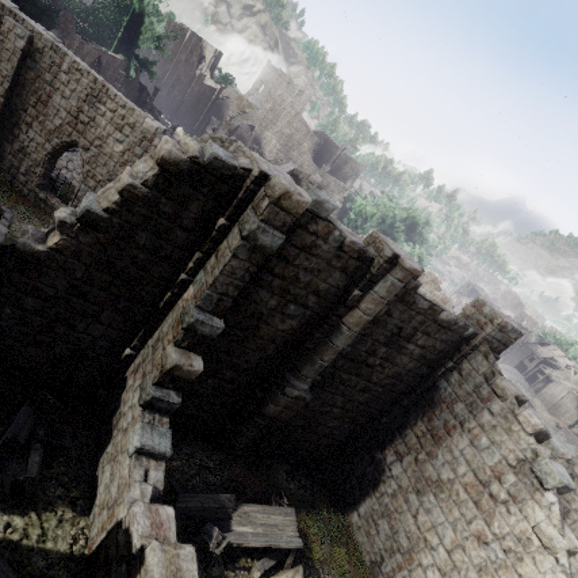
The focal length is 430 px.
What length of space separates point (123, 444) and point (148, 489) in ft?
5.12

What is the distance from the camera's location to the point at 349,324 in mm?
12159

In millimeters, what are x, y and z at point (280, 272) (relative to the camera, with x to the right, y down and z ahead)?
(-266, -408, 11245)

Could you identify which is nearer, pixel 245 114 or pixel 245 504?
pixel 245 504

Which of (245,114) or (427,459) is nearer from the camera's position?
(427,459)

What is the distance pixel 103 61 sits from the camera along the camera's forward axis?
37471 mm

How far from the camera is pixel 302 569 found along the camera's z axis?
11555 mm

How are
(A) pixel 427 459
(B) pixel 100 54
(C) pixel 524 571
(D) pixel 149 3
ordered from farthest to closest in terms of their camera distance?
(D) pixel 149 3
(B) pixel 100 54
(A) pixel 427 459
(C) pixel 524 571

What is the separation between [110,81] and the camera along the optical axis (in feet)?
131

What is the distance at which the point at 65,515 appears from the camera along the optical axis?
29.1 ft

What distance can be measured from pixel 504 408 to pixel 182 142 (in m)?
11.4

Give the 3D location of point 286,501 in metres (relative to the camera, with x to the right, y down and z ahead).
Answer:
(-0.14, 6.56, 13.21)

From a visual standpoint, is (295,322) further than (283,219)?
Yes

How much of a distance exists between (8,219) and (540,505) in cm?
1452

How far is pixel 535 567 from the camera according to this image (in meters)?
10.9

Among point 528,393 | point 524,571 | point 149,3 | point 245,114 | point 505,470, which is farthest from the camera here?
point 245,114

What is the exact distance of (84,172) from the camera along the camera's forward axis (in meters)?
18.5

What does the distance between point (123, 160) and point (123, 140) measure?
0.82 m

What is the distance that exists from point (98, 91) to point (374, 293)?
14300mm

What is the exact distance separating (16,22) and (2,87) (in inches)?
105

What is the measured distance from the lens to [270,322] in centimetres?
1208

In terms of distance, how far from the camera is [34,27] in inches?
680

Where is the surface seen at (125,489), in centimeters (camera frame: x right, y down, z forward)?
(-332, 404, 832)
